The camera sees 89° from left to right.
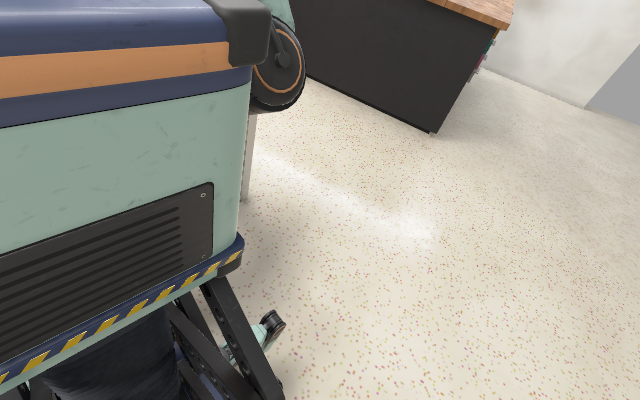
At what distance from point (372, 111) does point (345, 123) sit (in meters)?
0.37

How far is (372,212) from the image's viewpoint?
1.77 metres

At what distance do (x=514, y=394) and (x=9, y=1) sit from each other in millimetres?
1629

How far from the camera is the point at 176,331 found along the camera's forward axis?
20.88 inches

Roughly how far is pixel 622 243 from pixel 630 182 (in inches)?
43.16

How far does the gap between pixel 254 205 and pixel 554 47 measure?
13.718 feet

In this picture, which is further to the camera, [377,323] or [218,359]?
[377,323]

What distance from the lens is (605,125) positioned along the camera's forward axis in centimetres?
378.0

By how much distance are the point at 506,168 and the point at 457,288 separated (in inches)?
54.54

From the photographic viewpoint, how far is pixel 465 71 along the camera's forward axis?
2.17 meters

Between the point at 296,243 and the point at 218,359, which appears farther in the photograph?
the point at 296,243

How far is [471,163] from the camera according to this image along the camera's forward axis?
2406 mm

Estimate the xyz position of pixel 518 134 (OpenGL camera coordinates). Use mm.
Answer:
(1826, 603, -2992)

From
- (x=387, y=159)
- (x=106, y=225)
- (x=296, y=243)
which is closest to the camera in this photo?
(x=106, y=225)

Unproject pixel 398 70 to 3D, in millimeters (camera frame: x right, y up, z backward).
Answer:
(570, 940, -2359)

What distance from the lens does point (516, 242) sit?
1.88 meters

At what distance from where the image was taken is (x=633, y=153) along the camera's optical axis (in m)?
3.36

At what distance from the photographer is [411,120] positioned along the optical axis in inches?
99.18

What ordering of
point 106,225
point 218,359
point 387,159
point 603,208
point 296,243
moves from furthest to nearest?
point 603,208 → point 387,159 → point 296,243 → point 218,359 → point 106,225

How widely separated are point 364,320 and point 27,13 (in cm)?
133.6

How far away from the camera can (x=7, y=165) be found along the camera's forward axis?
0.504 ft

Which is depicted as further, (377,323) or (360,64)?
(360,64)

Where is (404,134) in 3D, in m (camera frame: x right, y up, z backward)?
(0.643, 0.498, -2.473)
